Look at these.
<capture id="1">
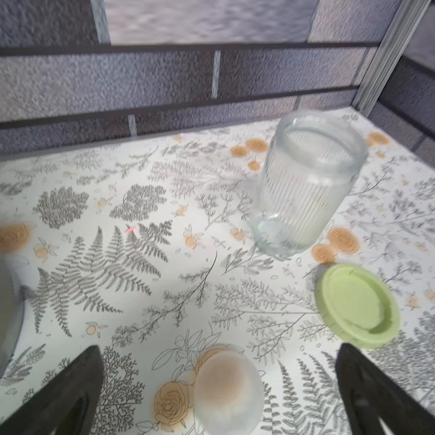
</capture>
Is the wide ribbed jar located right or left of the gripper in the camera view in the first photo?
Right.
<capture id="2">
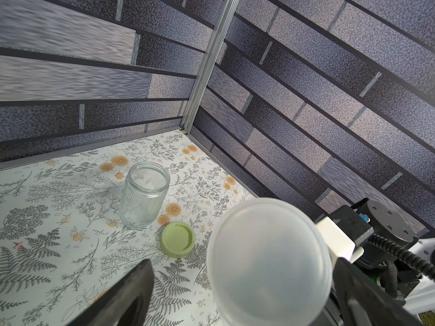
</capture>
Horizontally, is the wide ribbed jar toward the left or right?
Left.
